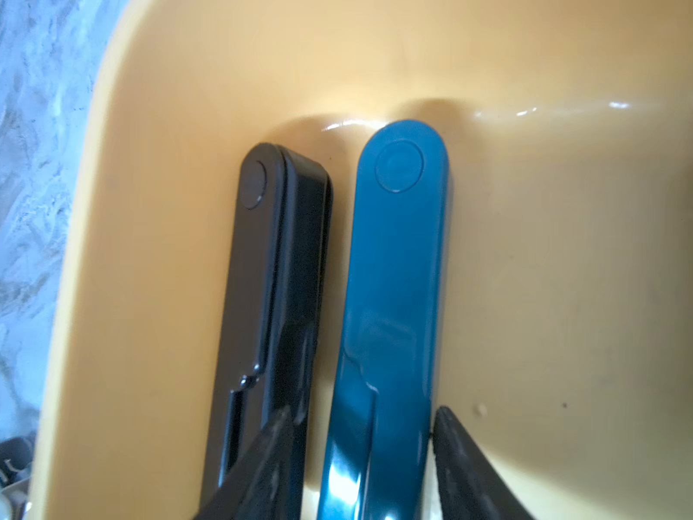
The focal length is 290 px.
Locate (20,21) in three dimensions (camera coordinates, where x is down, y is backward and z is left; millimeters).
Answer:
(-181, -252, 265)

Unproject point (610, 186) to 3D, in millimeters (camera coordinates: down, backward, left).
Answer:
(-23, -91, -88)

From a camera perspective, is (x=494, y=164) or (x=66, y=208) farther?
(x=66, y=208)

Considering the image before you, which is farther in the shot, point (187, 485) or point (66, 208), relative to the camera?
point (66, 208)

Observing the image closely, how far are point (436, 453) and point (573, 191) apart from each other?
0.092 m

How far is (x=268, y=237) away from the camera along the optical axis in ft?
0.336

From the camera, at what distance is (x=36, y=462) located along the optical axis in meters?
0.080

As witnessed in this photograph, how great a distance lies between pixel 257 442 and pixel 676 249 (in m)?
0.135

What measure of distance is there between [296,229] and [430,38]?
7.0 centimetres

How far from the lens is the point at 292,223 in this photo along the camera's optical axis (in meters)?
0.103

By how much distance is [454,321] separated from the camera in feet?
0.356

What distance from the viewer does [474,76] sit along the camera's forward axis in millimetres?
94

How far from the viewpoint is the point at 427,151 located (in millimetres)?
88

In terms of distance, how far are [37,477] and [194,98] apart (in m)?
0.104

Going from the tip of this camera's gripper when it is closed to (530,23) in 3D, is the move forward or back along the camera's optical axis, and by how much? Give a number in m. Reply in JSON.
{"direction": "back", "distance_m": 0.021}

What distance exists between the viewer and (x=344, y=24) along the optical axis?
0.284 ft

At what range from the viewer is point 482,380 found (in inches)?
4.09

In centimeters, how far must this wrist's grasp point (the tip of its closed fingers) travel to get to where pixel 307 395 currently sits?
2.4

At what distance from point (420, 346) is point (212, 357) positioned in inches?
2.96

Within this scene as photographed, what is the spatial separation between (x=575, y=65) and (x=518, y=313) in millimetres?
74

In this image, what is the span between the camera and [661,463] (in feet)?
0.274

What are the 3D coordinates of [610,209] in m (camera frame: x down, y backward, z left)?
(-0.016, -0.091, -0.087)

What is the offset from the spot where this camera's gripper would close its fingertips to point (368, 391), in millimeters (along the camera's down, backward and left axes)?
(-12, 5, -1)

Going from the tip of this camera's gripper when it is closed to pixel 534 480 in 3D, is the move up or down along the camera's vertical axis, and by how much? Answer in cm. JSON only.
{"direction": "down", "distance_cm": 2.0}
